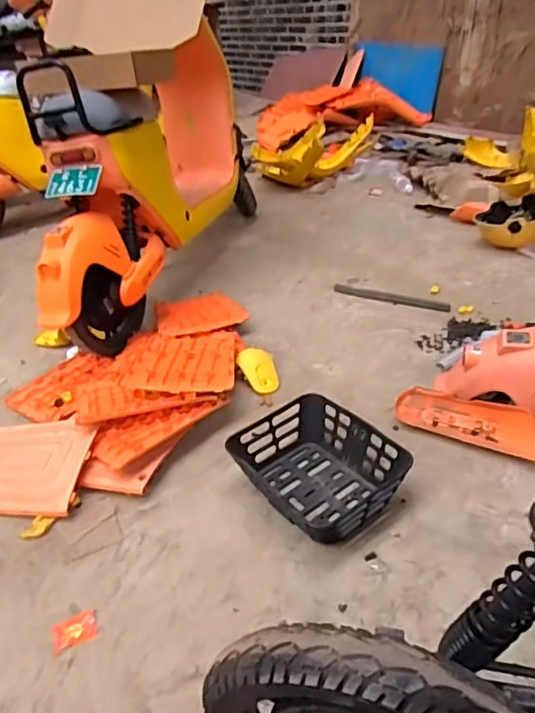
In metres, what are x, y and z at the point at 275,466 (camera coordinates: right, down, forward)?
(0.017, 0.245, 1.243)

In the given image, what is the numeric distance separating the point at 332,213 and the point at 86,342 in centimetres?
144.7

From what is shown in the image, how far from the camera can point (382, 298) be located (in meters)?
1.88

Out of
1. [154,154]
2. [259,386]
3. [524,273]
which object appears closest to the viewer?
[259,386]

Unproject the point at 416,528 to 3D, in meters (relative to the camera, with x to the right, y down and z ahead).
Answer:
(0.294, 0.339, 1.101)

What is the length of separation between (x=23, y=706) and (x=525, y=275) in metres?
1.80

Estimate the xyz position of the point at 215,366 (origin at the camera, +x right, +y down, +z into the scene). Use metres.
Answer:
(-0.133, 0.026, 1.437)

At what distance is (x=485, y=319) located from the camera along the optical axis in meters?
1.70

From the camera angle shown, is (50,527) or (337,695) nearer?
(337,695)

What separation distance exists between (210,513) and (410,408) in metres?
0.54

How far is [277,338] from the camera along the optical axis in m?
1.70

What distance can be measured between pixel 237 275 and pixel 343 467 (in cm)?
108.7

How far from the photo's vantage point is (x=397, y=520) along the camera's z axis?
1116 mm

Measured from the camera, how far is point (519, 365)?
1245mm

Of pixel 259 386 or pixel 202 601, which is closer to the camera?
pixel 202 601

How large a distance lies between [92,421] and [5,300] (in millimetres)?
984

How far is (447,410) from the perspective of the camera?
52.19 inches

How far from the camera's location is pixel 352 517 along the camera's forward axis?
105.5 centimetres

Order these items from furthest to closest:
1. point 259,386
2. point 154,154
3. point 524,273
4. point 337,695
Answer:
point 524,273 > point 154,154 > point 259,386 > point 337,695

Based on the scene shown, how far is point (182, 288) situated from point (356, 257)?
0.70m

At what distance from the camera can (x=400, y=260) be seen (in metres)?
2.13

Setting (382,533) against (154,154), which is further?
(154,154)

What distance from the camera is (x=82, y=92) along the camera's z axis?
1.44 metres
